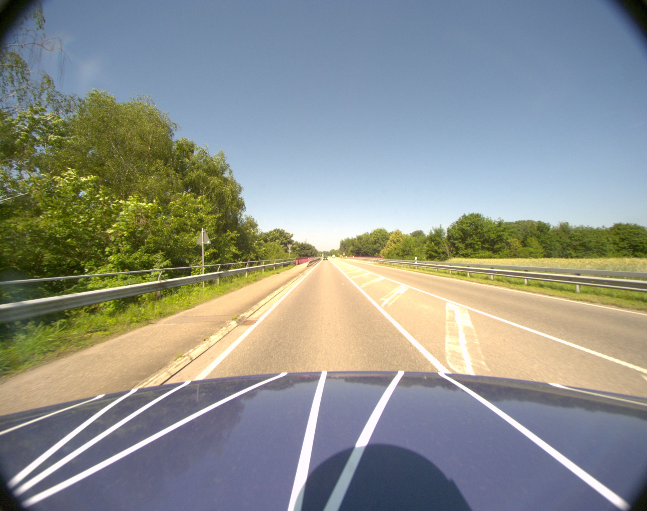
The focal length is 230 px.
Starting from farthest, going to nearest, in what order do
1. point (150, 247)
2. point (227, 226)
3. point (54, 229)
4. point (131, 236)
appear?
1. point (227, 226)
2. point (150, 247)
3. point (131, 236)
4. point (54, 229)

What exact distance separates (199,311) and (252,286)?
18.0 feet

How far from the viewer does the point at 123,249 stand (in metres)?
8.26

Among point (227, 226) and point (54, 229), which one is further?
point (227, 226)

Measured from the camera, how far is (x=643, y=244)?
5555cm

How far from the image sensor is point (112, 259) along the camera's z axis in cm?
845

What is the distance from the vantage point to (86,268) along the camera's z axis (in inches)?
300

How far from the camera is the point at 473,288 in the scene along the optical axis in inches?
407

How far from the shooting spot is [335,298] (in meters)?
8.84

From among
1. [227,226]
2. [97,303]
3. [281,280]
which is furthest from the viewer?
[227,226]

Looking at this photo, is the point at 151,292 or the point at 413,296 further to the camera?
the point at 413,296

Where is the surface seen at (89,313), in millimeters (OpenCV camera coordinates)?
(-5743, 1358, 5558)

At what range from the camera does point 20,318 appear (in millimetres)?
3921

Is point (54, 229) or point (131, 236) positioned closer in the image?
point (54, 229)

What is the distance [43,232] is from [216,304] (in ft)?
16.2

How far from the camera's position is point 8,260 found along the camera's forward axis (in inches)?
243

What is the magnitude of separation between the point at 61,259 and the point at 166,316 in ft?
15.1

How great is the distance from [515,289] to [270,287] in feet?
35.9

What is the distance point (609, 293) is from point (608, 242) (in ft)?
270

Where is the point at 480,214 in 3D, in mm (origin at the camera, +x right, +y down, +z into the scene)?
(29474, -8200, 43002)

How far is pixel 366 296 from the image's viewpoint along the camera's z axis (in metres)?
9.03

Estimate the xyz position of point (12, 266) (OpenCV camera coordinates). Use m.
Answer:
(-8.42, 0.24, 6.13)

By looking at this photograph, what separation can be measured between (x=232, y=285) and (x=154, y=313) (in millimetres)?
5303
